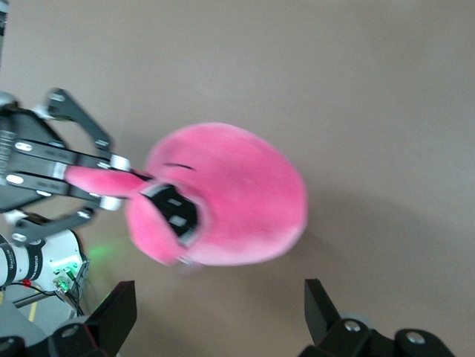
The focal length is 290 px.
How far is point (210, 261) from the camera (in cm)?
25.9
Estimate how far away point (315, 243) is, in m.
0.580
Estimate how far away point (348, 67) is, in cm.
53.8
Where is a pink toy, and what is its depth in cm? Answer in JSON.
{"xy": [220, 200], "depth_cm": 25.3}
